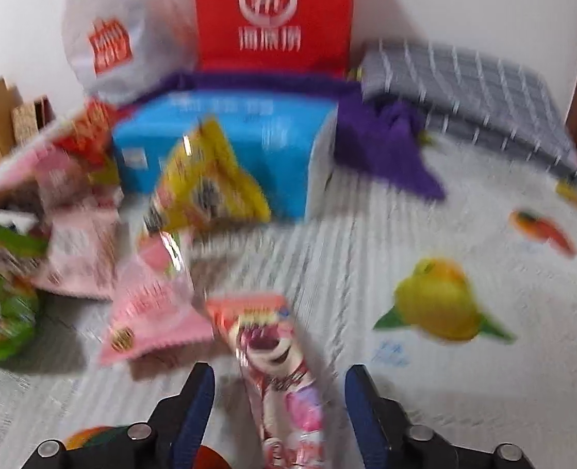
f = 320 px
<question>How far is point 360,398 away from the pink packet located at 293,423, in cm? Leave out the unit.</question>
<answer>2.7</answer>
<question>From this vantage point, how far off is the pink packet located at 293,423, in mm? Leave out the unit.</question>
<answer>99</answer>
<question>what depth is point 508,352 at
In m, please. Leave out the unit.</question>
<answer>0.133</answer>
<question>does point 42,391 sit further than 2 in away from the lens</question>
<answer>yes</answer>
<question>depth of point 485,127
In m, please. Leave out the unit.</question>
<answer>0.328</answer>
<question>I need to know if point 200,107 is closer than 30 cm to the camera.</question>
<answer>yes</answer>
